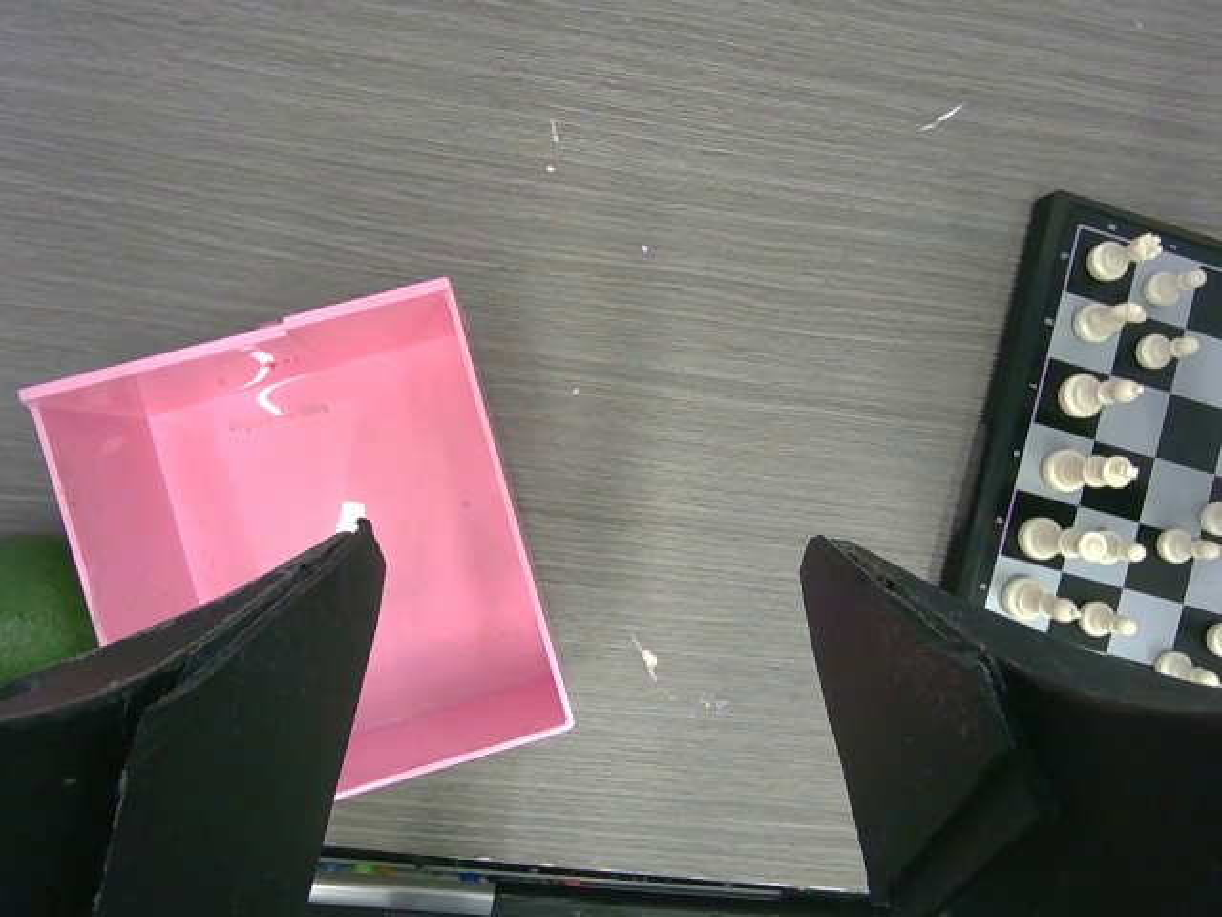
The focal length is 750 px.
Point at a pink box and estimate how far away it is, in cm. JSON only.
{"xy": [210, 459], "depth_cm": 32.5}
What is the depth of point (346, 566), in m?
0.129
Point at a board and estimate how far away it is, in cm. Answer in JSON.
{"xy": [1169, 430], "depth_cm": 34.8}
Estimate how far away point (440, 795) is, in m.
0.335
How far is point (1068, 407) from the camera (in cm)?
34.0
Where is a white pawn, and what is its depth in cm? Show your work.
Location: (1110, 258)
Edge pixels: (1088, 271), (1157, 237)
Size in pixels = √((1157 - 1088)² + (271 - 237)²) = 77 px
Physical size ≈ 3.6 cm
Distance = focal length × physical size / size in pixels = 750 × 3.6 / 77 = 35.1 cm
